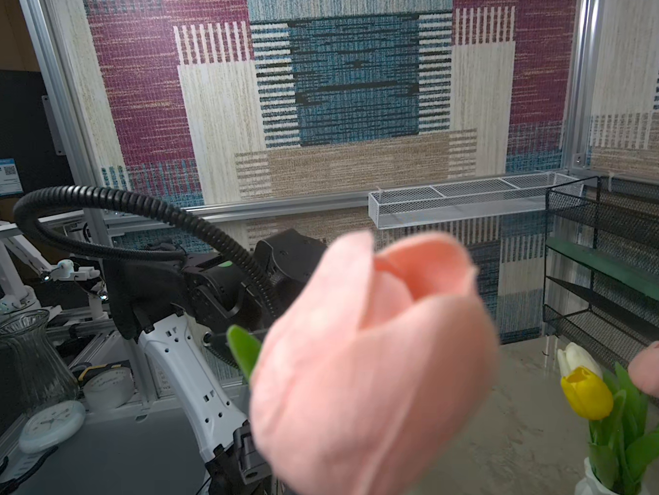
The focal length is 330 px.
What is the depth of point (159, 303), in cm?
45.7
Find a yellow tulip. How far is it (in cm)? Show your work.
Pixel: (589, 396)
Edges: (571, 405), (604, 383)
Apparent size = sqrt((604 - 571)**2 + (405 - 383)**2) = 40 px
Actual size ~ 3.3 cm
Distance from the camera = focal length * actual size / apparent size = 330 * 3.3 / 40 = 27.2 cm
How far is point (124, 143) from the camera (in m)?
0.635
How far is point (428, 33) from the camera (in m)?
0.662
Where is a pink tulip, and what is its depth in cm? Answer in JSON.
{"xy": [654, 370], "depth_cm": 28.9}
